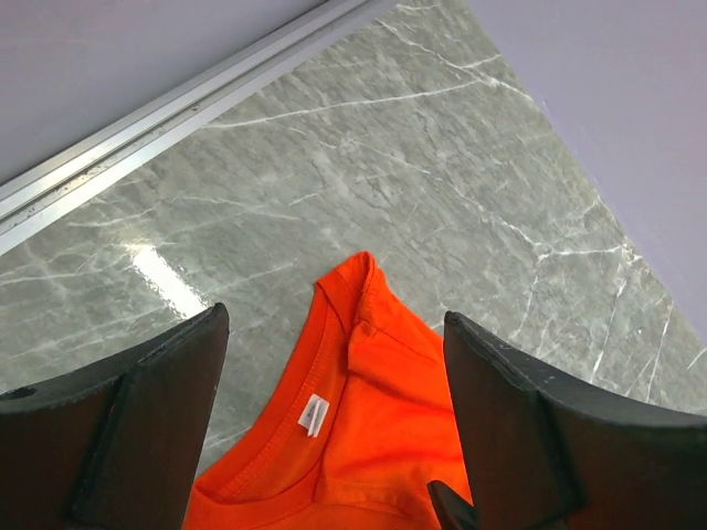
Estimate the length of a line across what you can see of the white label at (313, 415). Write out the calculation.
Actual span ≈ 2.6 cm
Endpoints: (307, 429), (322, 398)
Span in the image = sqrt((322 - 307)^2 + (429 - 398)^2) = 34 px
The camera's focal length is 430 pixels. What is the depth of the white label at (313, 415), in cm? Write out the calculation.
Depth = focal length * actual span / span in the image = 430 * 2.6 / 34 = 32.9 cm
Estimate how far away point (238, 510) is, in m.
0.30
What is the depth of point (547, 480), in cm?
7.0
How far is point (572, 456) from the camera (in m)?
0.06
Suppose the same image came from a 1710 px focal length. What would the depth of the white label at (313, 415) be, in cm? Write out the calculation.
Depth = focal length * actual span / span in the image = 1710 * 2.6 / 34 = 130.8 cm
